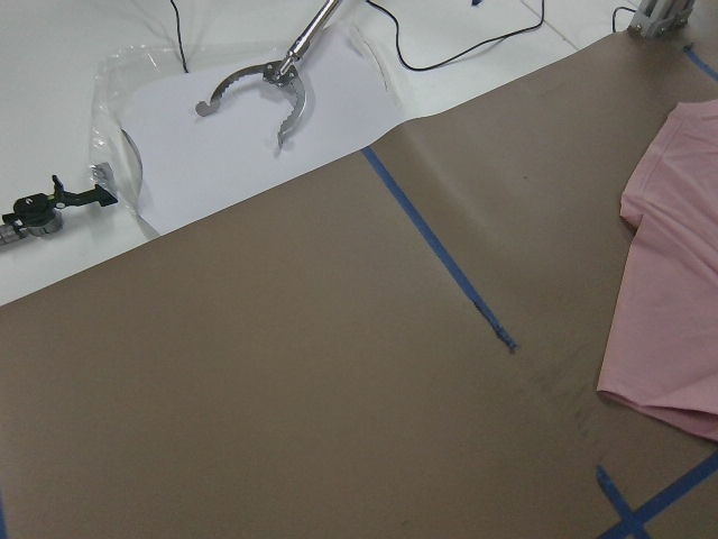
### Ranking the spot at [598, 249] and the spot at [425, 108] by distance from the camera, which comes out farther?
The spot at [425, 108].

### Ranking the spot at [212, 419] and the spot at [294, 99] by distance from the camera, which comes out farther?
The spot at [294, 99].

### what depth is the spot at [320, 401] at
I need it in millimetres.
419 millimetres.

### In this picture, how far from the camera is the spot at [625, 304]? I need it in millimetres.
455 millimetres.

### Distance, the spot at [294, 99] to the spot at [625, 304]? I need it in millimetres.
481 millimetres.

